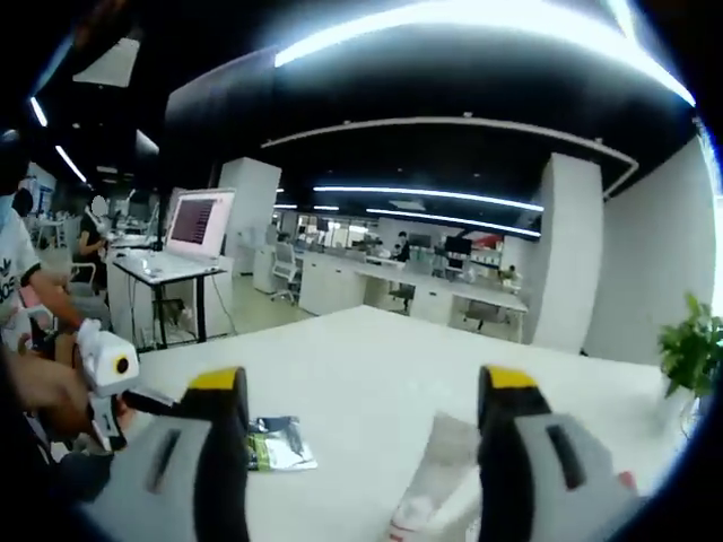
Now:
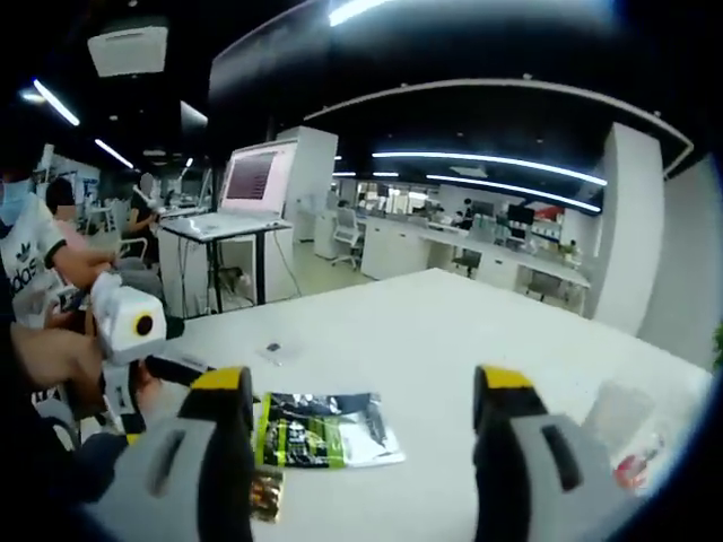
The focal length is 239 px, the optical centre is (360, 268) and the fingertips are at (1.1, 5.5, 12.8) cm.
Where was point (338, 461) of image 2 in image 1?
[265, 466]
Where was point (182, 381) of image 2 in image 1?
[153, 411]
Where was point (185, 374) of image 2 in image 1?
[155, 406]
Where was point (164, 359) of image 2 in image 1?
[137, 393]
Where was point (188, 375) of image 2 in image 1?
[157, 406]
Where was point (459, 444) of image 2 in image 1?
[380, 454]
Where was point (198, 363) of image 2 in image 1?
[163, 397]
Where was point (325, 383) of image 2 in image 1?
[256, 408]
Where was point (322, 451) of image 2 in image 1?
[253, 458]
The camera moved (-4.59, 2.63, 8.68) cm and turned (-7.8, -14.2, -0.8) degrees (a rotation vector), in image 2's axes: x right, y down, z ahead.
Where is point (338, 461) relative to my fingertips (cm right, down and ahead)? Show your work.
Same point in image 1: (265, 466)
Lens distortion: too large to triangulate
Estimated depth ~ 19.7 cm
Right of the camera ~ -2.4 cm
Down from the camera ~ 21.1 cm
Offset = (right, down, depth) - fingertips = (-2.4, 21.1, 19.7) - (1.1, 5.5, 12.8) = (-3.5, 15.6, 6.9) cm
Would closing now pinch that exact spot? no
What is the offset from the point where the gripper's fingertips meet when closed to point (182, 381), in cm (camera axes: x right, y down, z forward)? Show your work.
Same point in image 1: (153, 411)
Lens distortion: too large to triangulate
Estimated depth ~ 18.7 cm
Right of the camera ~ -19.7 cm
Down from the camera ~ 12.5 cm
Offset = (right, down, depth) - fingertips = (-19.7, 12.5, 18.7) - (1.1, 5.5, 12.8) = (-20.8, 7.0, 5.9) cm
Would closing now pinch that exact spot? no
